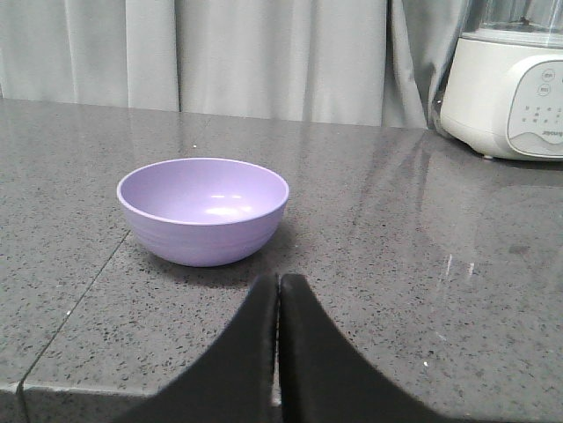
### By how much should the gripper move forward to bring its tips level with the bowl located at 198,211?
25.9 cm

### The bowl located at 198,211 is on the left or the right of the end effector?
left

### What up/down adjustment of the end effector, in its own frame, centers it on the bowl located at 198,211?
down 8.1 cm

